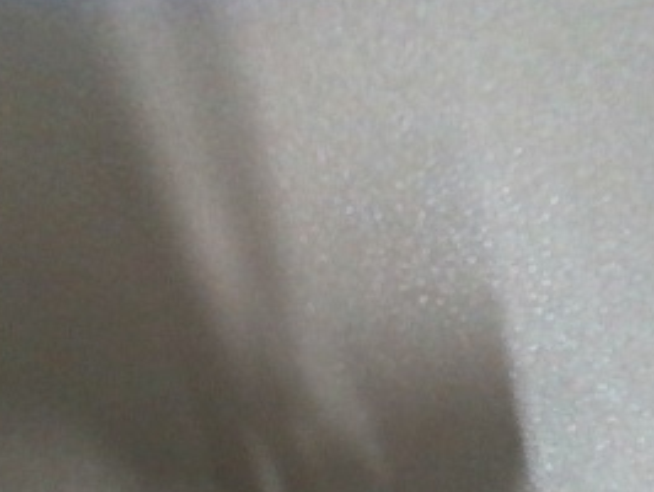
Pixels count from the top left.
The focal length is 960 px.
Question: How far is the point at (360, 458) from where the picture was taken?
[a] 0.28 meters
[b] 0.13 meters
Answer: b

Question: What's the camera depth reading for the point at (136, 338)?
[a] 0.13 meters
[b] 0.06 meters
[c] 0.03 meters
Answer: a

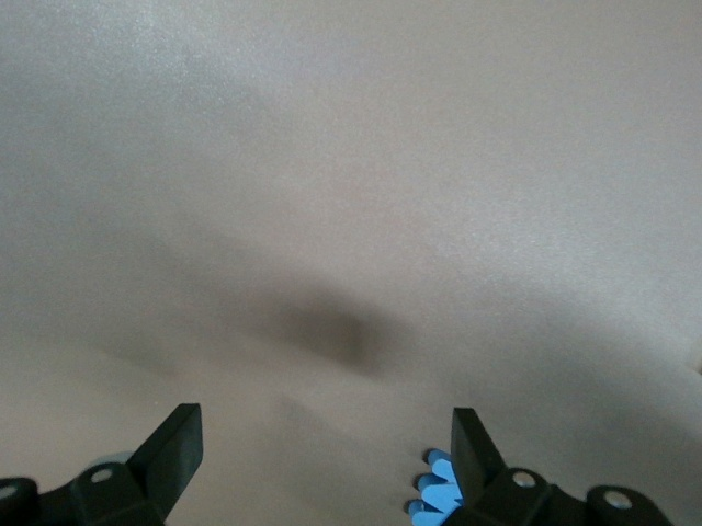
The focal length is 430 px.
Question: How far is the point at (225, 170) from where the picture was taken?
[a] 0.08 meters
[b] 0.17 meters
Answer: b

Question: What's the camera depth reading for the point at (145, 73)?
[a] 0.32 meters
[b] 0.63 meters
[c] 0.17 meters
Answer: c

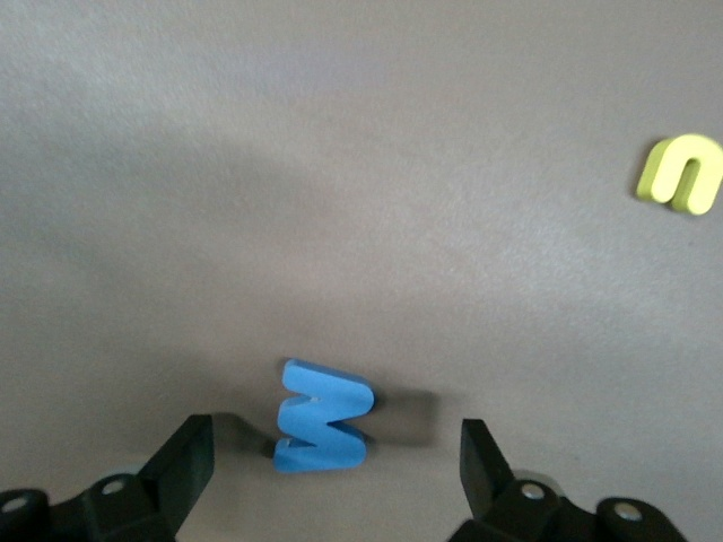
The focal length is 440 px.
Question: How far is the point at (663, 377) from where the picture was taken?
[a] 0.04 meters
[b] 0.02 meters
[c] 0.08 meters
[d] 0.17 meters
Answer: d

Question: What's the camera depth reading for the point at (217, 185)?
[a] 0.09 meters
[b] 0.14 meters
Answer: b

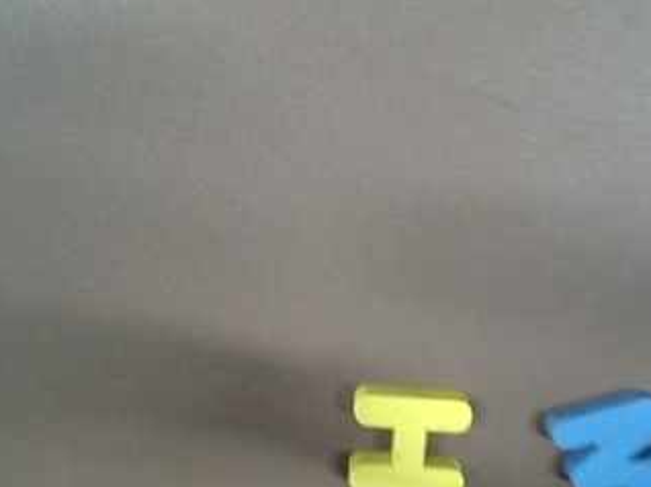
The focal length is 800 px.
Question: How far is the point at (301, 19) from where the picture was taken?
[a] 0.64 meters
[b] 0.36 meters
[c] 0.20 meters
Answer: c

Question: What's the camera depth reading for the point at (250, 320)?
[a] 0.22 meters
[b] 0.40 meters
Answer: a

